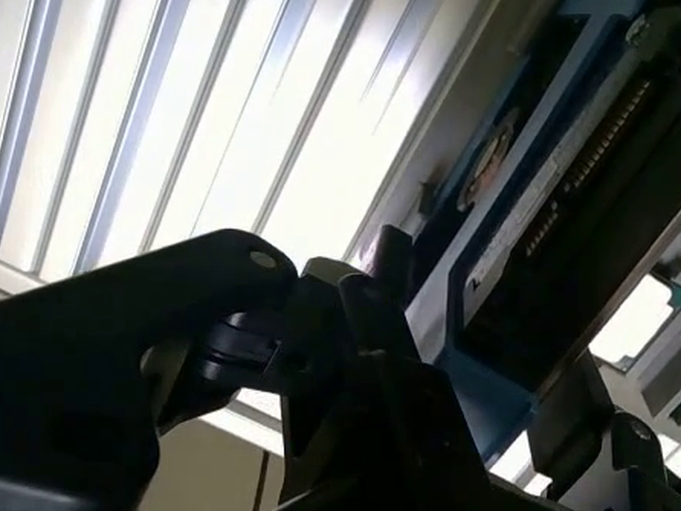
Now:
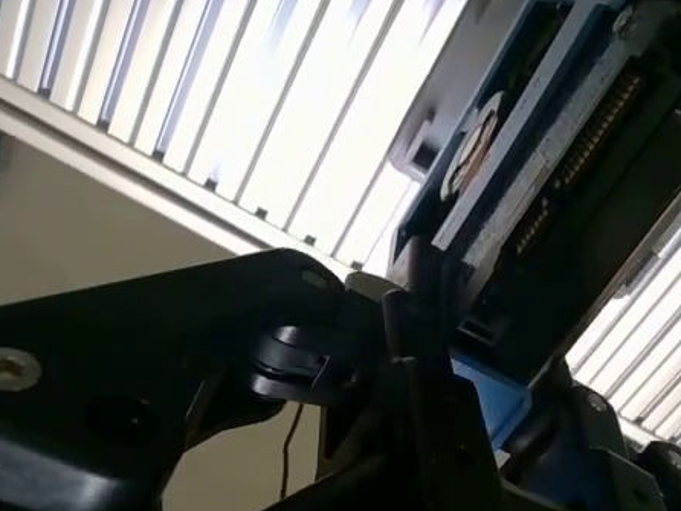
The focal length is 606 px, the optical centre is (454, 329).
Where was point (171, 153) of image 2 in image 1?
[9, 243]
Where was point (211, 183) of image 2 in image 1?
hidden
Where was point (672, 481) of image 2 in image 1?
on the gripper
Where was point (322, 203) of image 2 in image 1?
hidden
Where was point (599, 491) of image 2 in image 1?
on the gripper
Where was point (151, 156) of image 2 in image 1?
out of view
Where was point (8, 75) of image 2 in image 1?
out of view
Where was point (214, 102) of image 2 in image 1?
[68, 166]
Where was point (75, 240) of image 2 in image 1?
hidden
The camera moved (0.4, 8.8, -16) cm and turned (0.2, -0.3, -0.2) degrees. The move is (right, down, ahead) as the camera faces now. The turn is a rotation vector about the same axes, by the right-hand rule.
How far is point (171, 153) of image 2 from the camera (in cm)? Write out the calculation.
Match in image 1: (9, 243)
Lens distortion: small
Without the rotation = (9, 243) rotated by (-0.2, 0.3, 0.2) degrees = (14, 244)
Shift in x = 14 - 171 = -157 px
Pixels from centre = 14 - 454 = -440 px
Depth = (focal length · move right - pixels from centre · move ahead) / shift = (606 · 0.4 - (-440) · (-16)) / (-157) = (242.4 - 7040) / (-157) = -6797.6 / (-157) = 43.3 cm
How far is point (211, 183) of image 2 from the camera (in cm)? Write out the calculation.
Match in image 1: hidden, so can't triangulate
Estimated depth ≈ 44.0 cm
